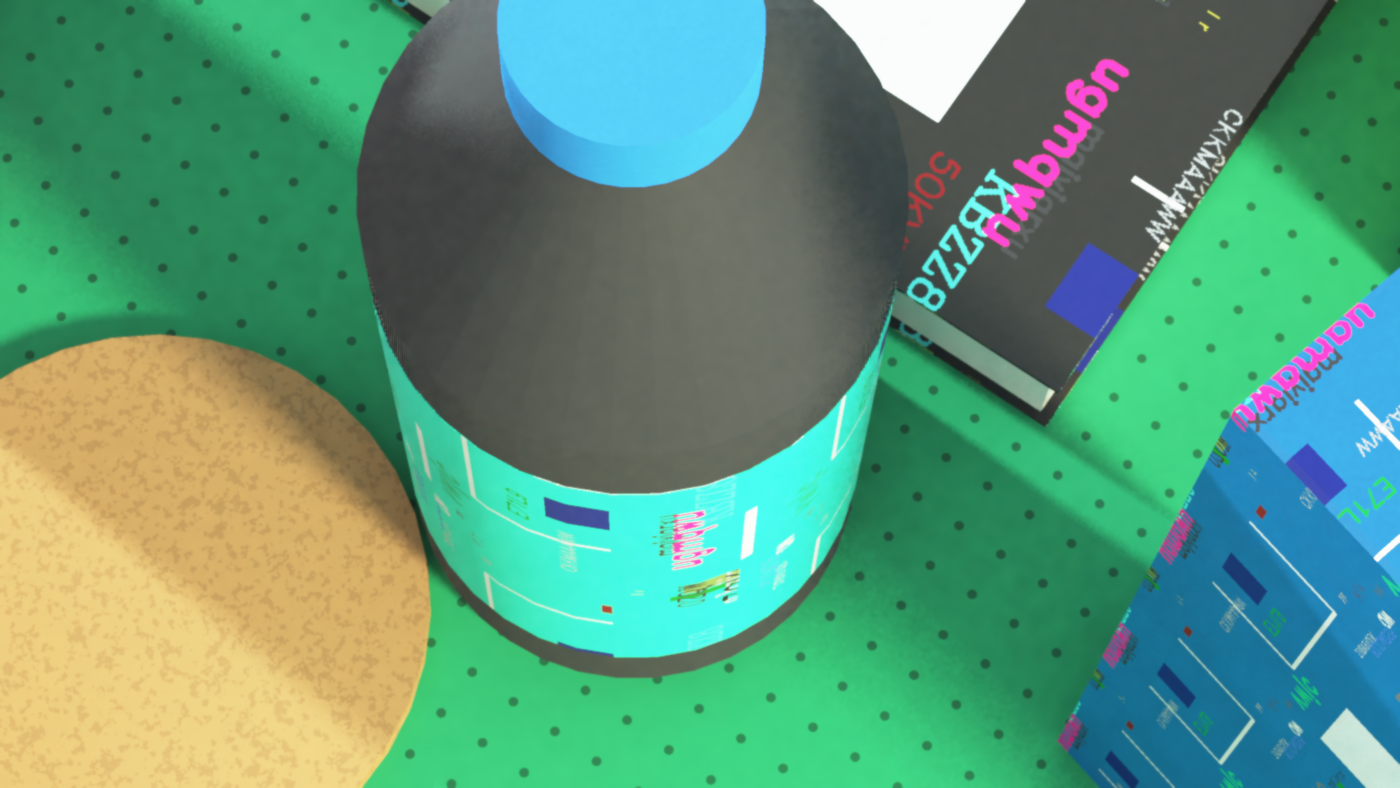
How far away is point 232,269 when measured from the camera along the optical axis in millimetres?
589

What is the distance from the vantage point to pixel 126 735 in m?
0.56

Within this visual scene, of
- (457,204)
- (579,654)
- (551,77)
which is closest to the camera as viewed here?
(551,77)

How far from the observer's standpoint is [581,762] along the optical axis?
0.57 m

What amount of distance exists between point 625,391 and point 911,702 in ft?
0.46

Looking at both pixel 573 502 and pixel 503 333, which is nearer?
pixel 503 333

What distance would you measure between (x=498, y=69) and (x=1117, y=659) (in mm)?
133

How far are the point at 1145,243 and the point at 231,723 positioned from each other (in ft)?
0.53

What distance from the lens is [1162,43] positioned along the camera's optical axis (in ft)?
1.91

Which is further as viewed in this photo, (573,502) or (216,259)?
(216,259)

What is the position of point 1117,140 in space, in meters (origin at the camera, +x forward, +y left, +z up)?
(0.577, -0.066, 0.040)

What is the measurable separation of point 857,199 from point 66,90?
0.19 metres

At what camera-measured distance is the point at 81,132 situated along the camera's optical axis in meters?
0.59

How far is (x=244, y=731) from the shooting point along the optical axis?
562mm

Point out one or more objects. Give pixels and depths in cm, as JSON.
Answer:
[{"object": "bottle", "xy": [633, 311], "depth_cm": 43.5}]

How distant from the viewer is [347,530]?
572 mm

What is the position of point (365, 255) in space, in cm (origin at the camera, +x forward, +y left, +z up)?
(45.7, 4.2, 1.7)

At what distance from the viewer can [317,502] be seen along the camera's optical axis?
22.57 inches
